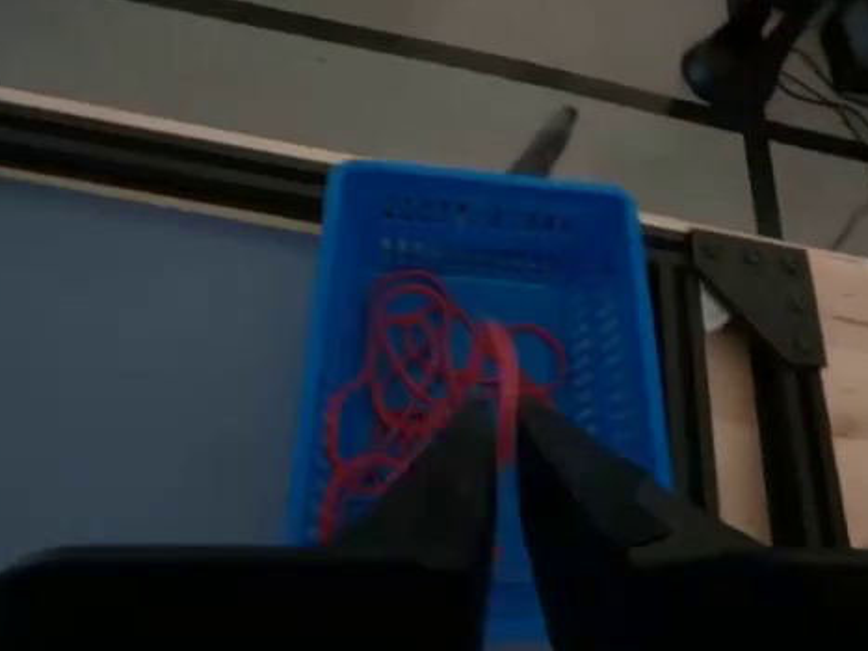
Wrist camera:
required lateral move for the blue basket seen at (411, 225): Left
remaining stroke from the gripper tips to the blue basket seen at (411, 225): 14.3 centimetres
